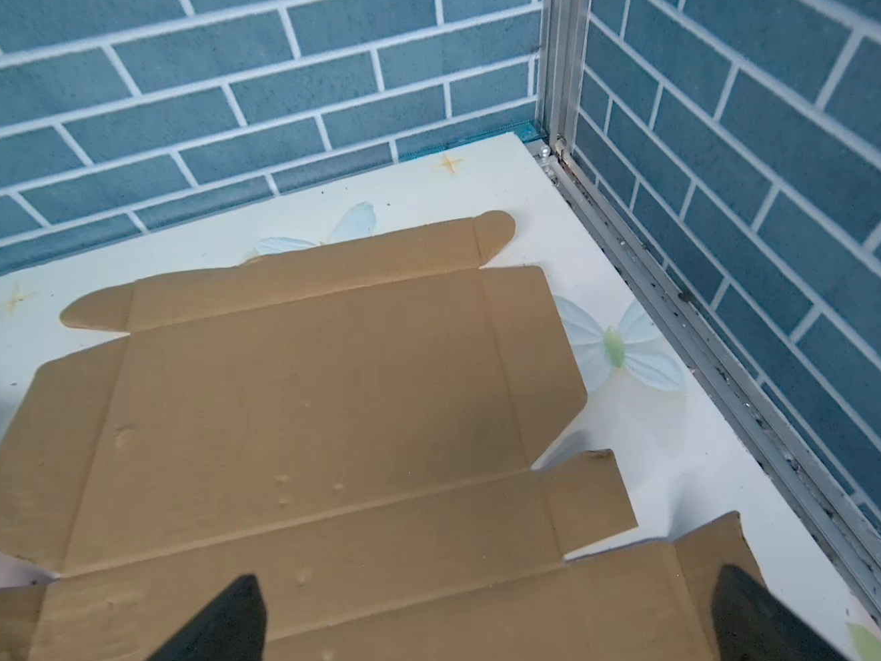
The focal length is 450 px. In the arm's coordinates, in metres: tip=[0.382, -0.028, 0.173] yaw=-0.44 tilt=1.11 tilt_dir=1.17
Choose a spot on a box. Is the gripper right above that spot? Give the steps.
Box: pixel (313, 423)
Spot straight below the gripper: (502, 651)
Offset right in the picture ≈ -0.119 m
Offset up in the picture ≈ 0.117 m
Picture right, in the arm's axes = (cos(yaw), sin(yaw)) = (cos(-0.44), sin(-0.44)) = (0.905, -0.426)
Picture up, in the arm's axes = (-sin(yaw), cos(yaw)) = (0.426, 0.905)
Move = offset right · picture right + offset up · picture up = -0.119 · (0.905, -0.426) + 0.117 · (0.426, 0.905) = (-0.058, 0.157) m
Goal = tip + move = (0.382, -0.028) + (-0.058, 0.157) = (0.324, 0.129) m
Length of the move = √((-0.058)² + 0.157²) = 0.167 m
Lined up (within 0.02 m)? 0.167 ≥ 0.02, so no
